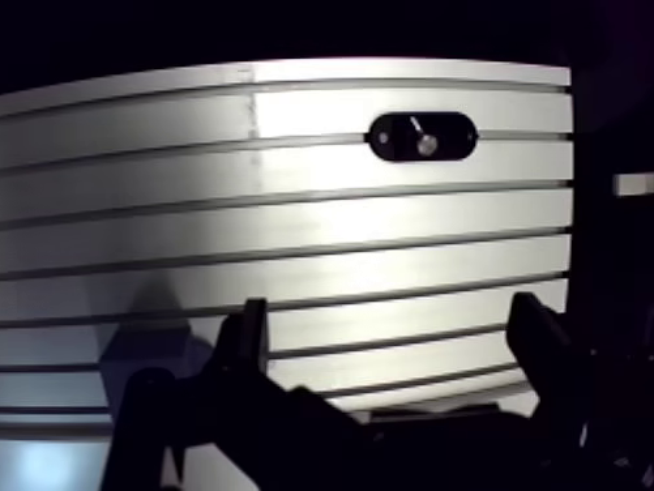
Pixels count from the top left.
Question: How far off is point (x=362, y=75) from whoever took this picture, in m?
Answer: 0.433 metres

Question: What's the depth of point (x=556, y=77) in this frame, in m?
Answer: 0.462 metres

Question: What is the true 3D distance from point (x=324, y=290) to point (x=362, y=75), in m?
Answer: 0.201 metres

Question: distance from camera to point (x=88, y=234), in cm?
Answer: 42.0 centimetres

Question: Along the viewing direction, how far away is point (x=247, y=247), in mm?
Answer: 447 millimetres

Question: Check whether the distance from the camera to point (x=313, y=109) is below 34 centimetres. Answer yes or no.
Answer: No

